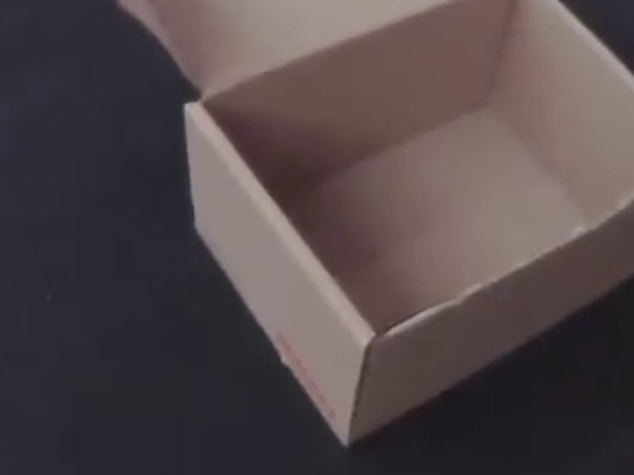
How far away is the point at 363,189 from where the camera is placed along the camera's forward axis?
48.5cm

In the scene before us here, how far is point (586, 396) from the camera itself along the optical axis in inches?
16.96

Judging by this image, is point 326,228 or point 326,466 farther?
point 326,228

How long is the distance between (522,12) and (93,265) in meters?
0.231

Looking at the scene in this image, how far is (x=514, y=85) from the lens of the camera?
495mm

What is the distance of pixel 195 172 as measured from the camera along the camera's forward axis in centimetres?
42.8

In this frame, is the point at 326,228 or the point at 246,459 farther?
the point at 326,228

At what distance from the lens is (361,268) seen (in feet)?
1.509

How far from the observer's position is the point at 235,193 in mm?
393

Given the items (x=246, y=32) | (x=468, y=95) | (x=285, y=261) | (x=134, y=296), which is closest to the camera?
(x=285, y=261)

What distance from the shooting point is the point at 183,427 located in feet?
1.353

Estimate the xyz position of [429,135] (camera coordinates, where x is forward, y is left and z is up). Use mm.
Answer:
(508, -57, 51)

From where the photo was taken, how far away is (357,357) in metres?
0.350

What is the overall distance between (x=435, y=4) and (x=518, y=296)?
13.6cm

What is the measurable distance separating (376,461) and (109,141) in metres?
0.208

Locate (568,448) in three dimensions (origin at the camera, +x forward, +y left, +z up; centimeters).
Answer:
(41.6, -10.8, -9.0)

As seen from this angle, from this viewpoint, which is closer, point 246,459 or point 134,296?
point 246,459

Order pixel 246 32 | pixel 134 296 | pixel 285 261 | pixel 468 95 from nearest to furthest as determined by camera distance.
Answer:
pixel 285 261 < pixel 246 32 < pixel 134 296 < pixel 468 95

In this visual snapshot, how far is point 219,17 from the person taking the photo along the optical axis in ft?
1.352

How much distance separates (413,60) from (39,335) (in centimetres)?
20.7

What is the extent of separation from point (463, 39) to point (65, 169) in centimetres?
20.0

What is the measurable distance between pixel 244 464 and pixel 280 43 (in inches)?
6.77

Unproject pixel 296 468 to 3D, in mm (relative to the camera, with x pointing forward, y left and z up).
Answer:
(405, 8, -94)
